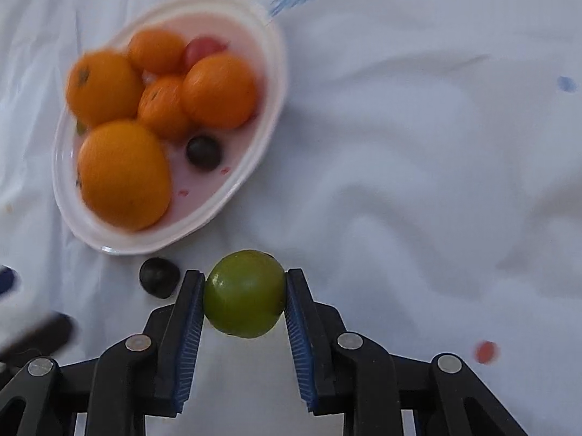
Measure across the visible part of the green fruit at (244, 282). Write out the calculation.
Real span ≈ 3.2 cm
Endpoints: (244, 250), (244, 337)
Span in the image = 337 - 250 = 87 px
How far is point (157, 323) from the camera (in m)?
0.092
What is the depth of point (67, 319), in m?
0.137
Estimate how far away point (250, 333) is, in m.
0.112
